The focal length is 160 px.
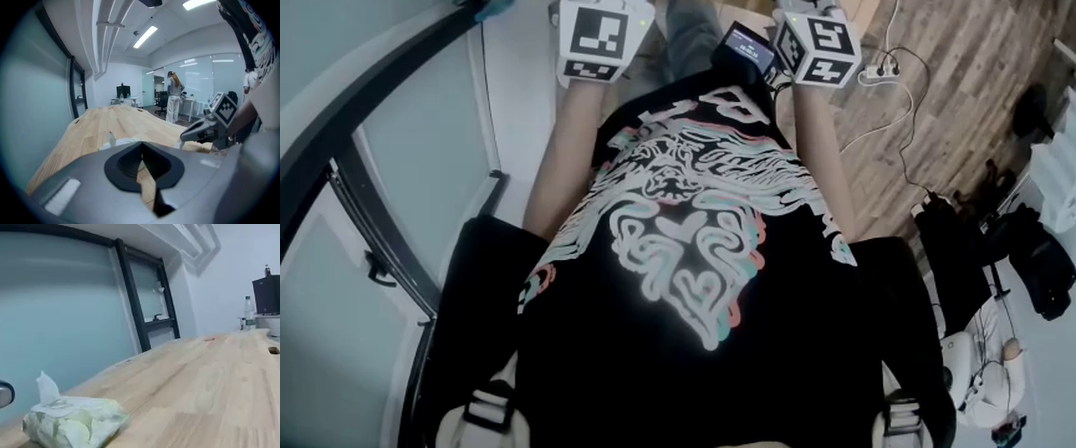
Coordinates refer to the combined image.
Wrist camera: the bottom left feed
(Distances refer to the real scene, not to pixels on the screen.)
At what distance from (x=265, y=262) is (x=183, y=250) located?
1.378m

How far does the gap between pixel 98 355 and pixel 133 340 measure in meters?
0.469

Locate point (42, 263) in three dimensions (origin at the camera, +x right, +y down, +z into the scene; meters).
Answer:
(-0.619, -0.511, 1.010)

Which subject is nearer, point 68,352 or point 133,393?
point 133,393

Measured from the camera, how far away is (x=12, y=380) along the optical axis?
707 millimetres

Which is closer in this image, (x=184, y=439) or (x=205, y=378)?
(x=184, y=439)

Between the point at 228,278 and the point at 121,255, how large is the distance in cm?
211.6

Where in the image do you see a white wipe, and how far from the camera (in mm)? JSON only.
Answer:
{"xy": [46, 386], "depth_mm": 233}

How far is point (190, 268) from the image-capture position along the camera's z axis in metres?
2.659

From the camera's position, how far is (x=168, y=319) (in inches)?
87.00

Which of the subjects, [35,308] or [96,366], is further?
[96,366]

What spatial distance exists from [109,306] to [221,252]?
8.161 feet

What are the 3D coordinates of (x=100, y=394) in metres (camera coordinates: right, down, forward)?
(-0.114, 0.163, 0.436)

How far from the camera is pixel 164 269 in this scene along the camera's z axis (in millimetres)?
2317

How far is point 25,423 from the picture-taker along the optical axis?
0.220 m

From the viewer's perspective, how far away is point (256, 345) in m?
0.586

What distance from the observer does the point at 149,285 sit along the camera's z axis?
210.0 centimetres

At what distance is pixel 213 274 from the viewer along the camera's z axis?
291.1 cm
